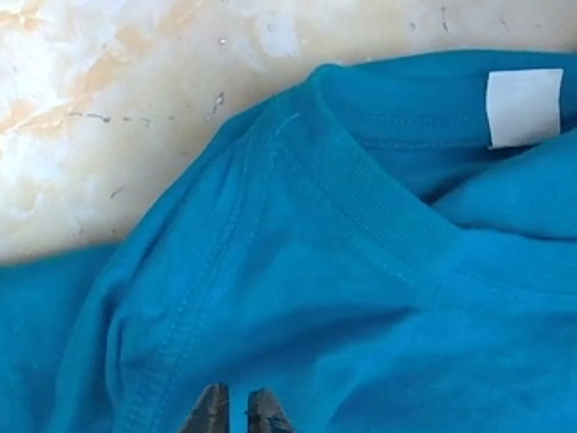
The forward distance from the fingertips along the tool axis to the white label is 11.4 centimetres.
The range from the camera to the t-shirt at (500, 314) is 22.1 centimetres.
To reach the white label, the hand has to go right.
